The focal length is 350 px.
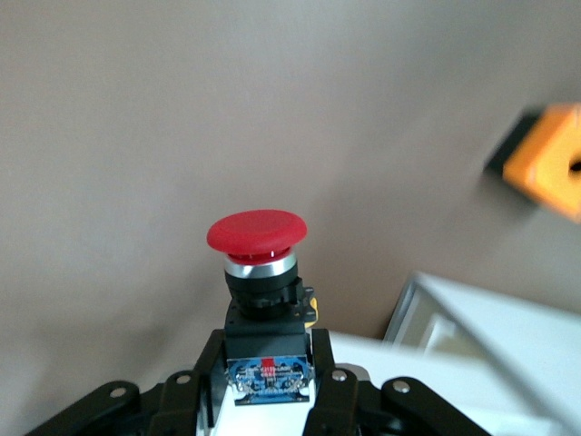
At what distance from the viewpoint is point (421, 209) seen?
38.5 centimetres

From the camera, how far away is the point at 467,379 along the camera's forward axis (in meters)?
0.274

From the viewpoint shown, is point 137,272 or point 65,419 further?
point 137,272

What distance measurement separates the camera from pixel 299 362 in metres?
0.142

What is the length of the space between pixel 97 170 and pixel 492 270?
1.474 ft

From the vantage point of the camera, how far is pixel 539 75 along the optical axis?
0.352m

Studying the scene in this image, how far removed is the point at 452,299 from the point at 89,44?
16.39 inches

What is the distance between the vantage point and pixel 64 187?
342 millimetres

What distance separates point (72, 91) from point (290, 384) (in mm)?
322

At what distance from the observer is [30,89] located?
1.026ft

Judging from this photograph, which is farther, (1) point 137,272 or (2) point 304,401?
(1) point 137,272

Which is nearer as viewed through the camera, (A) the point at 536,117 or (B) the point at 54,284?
(A) the point at 536,117

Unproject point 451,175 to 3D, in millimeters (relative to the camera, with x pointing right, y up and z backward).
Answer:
(171, 47, -376)

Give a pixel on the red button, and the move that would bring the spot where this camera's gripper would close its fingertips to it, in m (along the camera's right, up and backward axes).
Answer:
(258, 232), offset (-0.002, 0.055, 0.028)

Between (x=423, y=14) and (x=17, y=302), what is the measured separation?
0.507 m

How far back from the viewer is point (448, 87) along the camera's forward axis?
13.67 inches

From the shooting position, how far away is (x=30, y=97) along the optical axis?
315 millimetres

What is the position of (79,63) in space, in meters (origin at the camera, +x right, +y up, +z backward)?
(-0.190, 0.139, -0.310)
